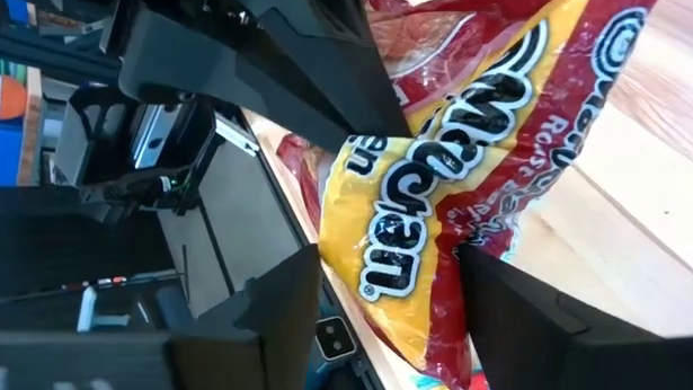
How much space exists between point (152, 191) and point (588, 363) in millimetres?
751

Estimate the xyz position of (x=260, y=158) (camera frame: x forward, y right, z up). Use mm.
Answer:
(579, -134, 57)

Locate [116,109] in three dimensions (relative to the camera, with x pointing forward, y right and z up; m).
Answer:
(0.145, -0.091, 0.034)

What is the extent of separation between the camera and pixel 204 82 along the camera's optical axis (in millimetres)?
111

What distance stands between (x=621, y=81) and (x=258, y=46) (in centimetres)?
25.7

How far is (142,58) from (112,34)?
1.9 cm

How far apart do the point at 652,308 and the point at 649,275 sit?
0.021 m

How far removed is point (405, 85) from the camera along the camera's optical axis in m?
0.112

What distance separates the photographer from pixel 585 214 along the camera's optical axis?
0.843ft

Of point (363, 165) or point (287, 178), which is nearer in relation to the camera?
point (363, 165)

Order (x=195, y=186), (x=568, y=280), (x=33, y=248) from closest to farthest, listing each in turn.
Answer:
(x=568, y=280), (x=195, y=186), (x=33, y=248)

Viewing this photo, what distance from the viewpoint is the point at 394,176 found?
0.300 feet

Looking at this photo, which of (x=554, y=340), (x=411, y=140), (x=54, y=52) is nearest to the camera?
(x=554, y=340)

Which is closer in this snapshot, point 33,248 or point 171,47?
point 171,47

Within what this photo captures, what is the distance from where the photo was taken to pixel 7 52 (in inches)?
17.17

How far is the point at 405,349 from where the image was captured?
0.321 feet

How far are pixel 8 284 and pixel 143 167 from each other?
272.9cm

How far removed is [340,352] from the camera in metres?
0.376

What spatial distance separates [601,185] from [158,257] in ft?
8.942

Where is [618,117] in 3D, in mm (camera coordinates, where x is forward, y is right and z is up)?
(246, 188, 53)

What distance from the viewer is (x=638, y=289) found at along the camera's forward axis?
0.763 feet

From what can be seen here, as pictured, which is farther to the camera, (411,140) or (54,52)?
(54,52)

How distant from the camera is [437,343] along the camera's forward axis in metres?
0.095
